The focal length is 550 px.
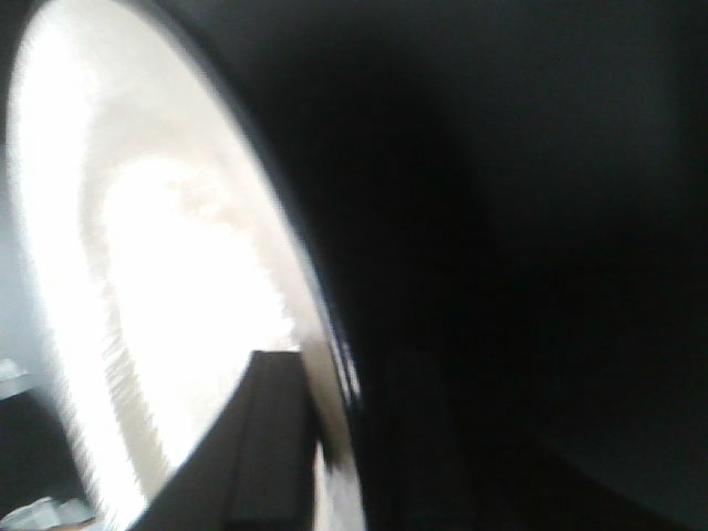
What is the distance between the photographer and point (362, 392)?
8.5 centimetres

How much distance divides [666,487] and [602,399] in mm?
20

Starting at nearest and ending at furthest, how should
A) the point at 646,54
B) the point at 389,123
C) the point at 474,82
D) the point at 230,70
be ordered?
the point at 646,54 → the point at 474,82 → the point at 389,123 → the point at 230,70

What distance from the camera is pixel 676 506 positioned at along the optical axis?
4.48 inches

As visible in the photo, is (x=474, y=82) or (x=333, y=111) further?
(x=333, y=111)

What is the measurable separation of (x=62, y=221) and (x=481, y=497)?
18.6 cm

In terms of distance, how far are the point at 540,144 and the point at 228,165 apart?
70 millimetres

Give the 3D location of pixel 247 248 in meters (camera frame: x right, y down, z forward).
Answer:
(-0.029, 0.000, 0.149)

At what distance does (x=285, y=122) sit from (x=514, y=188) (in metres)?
0.09

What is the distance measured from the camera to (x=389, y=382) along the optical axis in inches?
3.39

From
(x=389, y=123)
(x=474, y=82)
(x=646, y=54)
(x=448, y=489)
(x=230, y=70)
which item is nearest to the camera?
(x=448, y=489)

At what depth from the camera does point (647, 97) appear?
0.10 metres

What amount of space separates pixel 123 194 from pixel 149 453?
108 millimetres

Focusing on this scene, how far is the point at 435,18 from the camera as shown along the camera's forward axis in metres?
0.12

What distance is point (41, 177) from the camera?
0.628 ft

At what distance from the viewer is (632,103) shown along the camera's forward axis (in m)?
0.10

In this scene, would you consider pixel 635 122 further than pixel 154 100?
No

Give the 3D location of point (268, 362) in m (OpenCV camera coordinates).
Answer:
(-0.015, 0.020, 0.097)

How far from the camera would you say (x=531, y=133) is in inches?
4.36

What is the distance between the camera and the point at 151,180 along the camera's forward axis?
0.529 feet

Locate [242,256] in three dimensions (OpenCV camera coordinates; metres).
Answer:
(-0.031, 0.002, 0.153)

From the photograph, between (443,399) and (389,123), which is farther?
(389,123)

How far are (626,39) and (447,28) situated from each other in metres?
0.04
